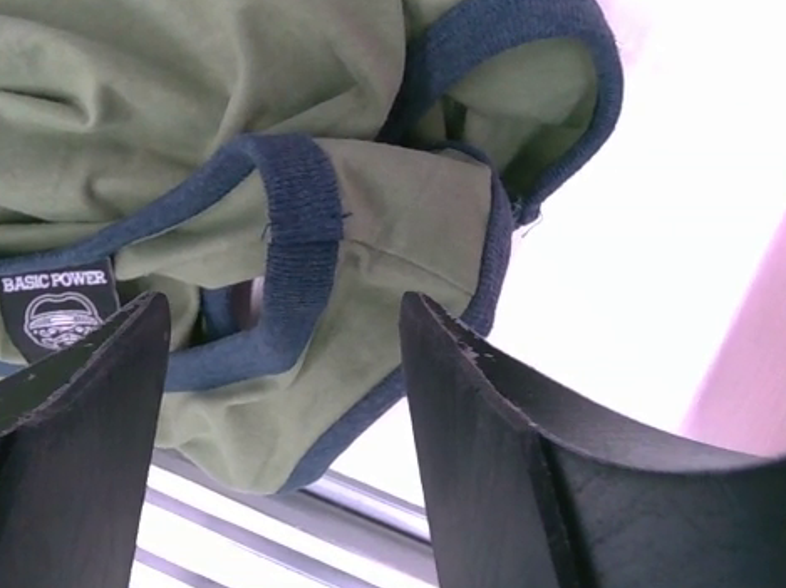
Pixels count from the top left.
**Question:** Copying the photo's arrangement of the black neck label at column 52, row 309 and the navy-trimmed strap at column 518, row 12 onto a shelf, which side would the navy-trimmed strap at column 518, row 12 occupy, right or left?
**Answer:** right

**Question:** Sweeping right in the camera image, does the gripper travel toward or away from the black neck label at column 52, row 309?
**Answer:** away from

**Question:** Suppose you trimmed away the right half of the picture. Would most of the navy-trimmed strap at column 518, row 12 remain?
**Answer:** no

